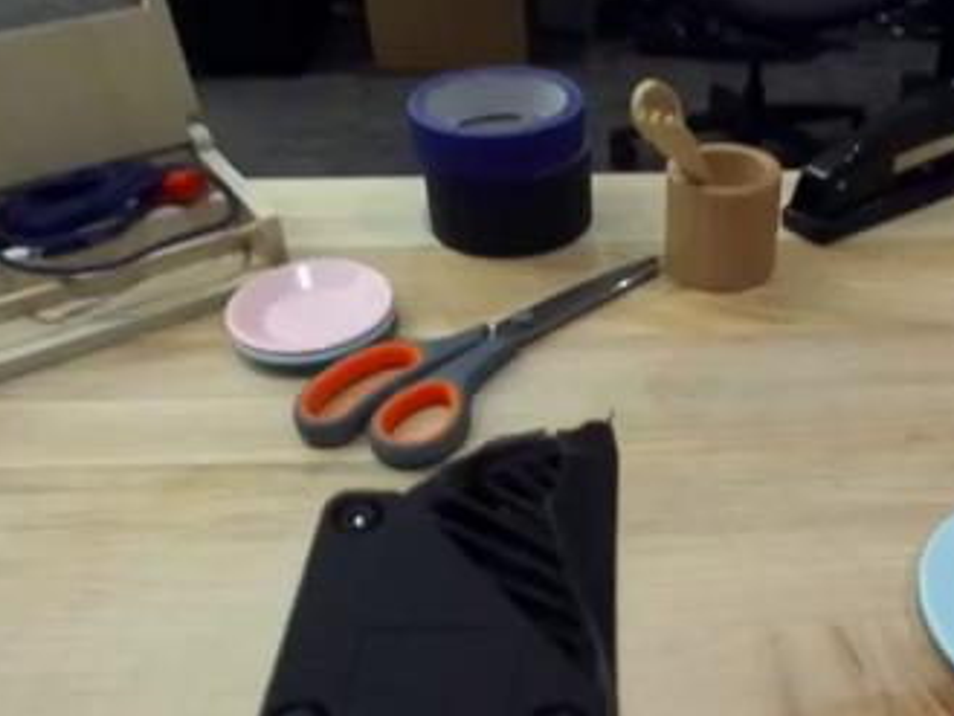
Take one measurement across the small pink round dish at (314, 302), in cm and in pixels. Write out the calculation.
Actual size ≈ 7.9 cm
Edges: (227, 305), (390, 305)
Apparent size = 390 − 227 = 163 px
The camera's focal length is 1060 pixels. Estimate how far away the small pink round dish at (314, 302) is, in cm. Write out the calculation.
Distance from the camera = focal length × actual size / apparent size = 1060 × 7.9 / 163 = 51.4 cm
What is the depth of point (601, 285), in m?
0.547
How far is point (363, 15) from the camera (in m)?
3.523
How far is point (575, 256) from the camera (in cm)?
58.4
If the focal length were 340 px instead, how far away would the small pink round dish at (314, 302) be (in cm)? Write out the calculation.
Distance from the camera = focal length × actual size / apparent size = 340 × 7.9 / 163 = 16.5 cm
